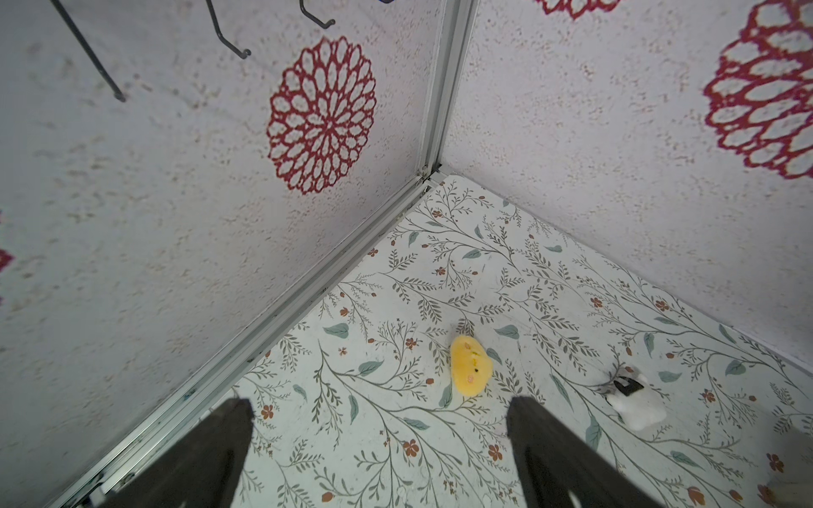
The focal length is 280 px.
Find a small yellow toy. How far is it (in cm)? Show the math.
Position in the image: (472, 365)
Edge pixels: (451, 366), (492, 365)
Size in the image = √((492 − 451)² + (366 − 365)²) = 41 px
Actual size ≈ 4.7 cm
Depth = focal length × actual size ÷ size in the image = 280 × 4.7 ÷ 41 = 32.1 cm
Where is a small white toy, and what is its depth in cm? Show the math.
Position in the image: (633, 399)
Edge pixels: (619, 414), (652, 389)
Size in the image = √((652 − 619)² + (414 − 389)²) = 41 px
Actual size ≈ 4.7 cm
Depth = focal length × actual size ÷ size in the image = 280 × 4.7 ÷ 41 = 32.1 cm
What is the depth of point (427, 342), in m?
0.364
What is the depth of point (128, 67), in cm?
18.1
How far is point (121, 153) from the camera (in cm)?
20.1
